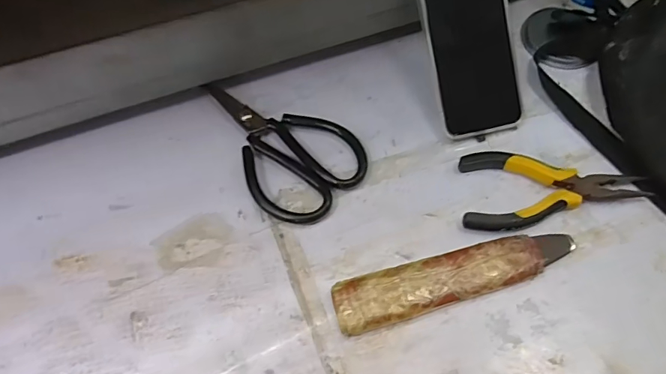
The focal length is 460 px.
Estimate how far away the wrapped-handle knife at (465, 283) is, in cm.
35.3
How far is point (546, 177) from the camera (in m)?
0.377
